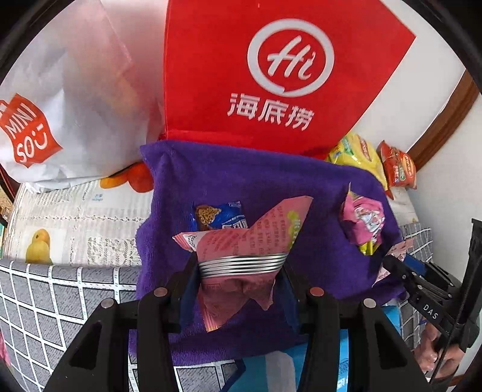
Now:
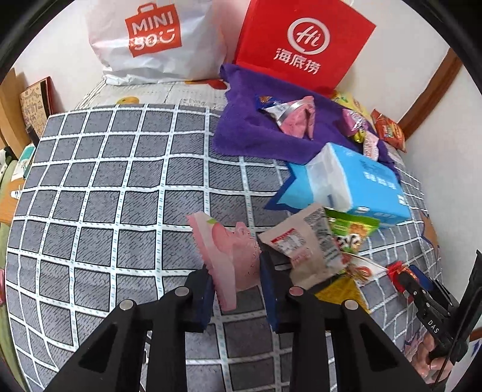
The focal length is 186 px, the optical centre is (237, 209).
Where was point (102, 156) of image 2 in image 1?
[43, 338]
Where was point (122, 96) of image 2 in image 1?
[35, 225]
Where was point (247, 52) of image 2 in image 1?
[176, 116]
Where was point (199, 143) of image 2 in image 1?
hidden
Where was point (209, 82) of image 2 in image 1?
[132, 175]
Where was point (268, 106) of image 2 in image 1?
hidden
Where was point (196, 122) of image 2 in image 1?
hidden
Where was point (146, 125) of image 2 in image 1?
[60, 306]
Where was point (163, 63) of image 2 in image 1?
[59, 168]
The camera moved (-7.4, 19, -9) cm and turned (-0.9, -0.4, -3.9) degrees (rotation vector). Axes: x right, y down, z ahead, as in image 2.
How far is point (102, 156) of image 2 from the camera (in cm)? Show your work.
In image 1: (43, 338)
Lens distortion: too large to triangulate
Estimated depth ~ 16.5 cm
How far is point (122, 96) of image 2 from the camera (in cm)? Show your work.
In image 1: (35, 225)
Lens distortion: too large to triangulate
Estimated depth ~ 22.3 cm
